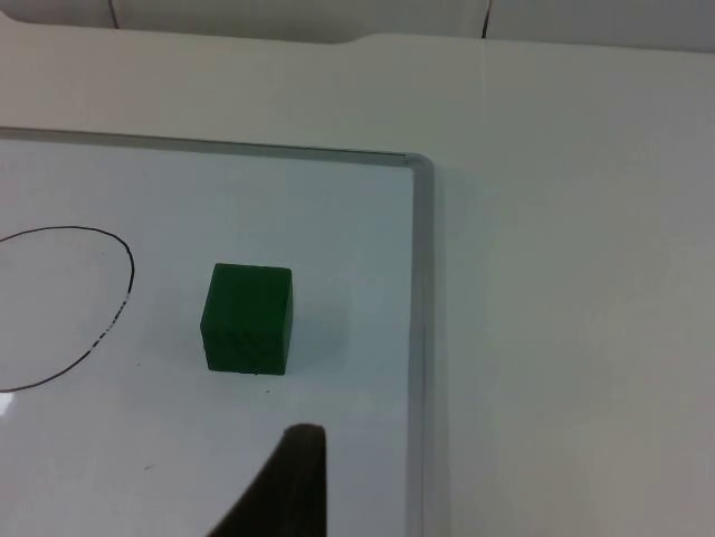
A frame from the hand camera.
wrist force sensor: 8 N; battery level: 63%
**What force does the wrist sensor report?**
8 N

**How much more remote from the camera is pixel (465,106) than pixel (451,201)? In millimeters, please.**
87 millimetres

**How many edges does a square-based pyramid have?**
Eight

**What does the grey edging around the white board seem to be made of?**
Metal or plastic

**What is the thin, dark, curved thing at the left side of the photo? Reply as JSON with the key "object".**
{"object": "drawn line"}

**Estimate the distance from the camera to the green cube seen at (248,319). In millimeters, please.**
397 millimetres

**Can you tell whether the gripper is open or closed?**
No, too little is visible

